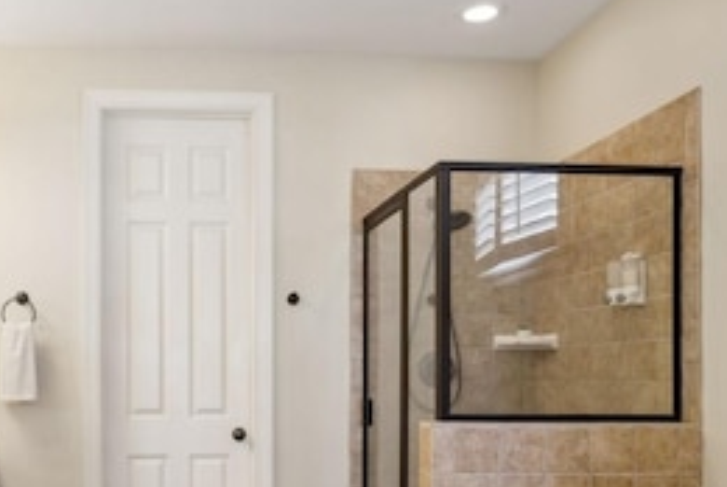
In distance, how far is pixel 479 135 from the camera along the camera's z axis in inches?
142

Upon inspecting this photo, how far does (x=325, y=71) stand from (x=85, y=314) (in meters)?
1.49

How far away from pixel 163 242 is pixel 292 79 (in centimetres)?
90

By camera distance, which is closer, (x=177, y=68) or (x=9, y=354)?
(x=9, y=354)

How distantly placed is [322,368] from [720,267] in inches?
59.2

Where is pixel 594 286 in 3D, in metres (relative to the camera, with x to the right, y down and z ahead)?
(0.75, 0.17, 2.73)

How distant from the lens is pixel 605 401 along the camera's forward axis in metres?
2.54

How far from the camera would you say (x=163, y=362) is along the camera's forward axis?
3.11m

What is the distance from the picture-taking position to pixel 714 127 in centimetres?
257

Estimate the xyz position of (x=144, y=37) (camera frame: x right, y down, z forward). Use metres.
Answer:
(-0.93, -0.83, 3.15)

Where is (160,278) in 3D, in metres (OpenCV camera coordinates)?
(-0.90, 0.16, 3.16)

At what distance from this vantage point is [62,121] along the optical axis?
3.10 m

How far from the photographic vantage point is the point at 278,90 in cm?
337

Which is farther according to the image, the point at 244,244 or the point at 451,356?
the point at 244,244

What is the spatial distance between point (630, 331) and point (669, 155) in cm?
59

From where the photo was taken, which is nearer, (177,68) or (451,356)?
(451,356)

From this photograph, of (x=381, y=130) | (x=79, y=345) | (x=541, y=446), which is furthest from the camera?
(x=381, y=130)

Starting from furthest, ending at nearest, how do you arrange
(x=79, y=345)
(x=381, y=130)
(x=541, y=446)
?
(x=381, y=130) > (x=79, y=345) > (x=541, y=446)

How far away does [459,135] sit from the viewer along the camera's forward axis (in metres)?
3.58

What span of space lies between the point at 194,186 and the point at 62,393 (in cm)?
107

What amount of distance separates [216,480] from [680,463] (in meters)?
1.77

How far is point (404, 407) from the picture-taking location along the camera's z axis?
107 inches

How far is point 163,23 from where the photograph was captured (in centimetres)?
305
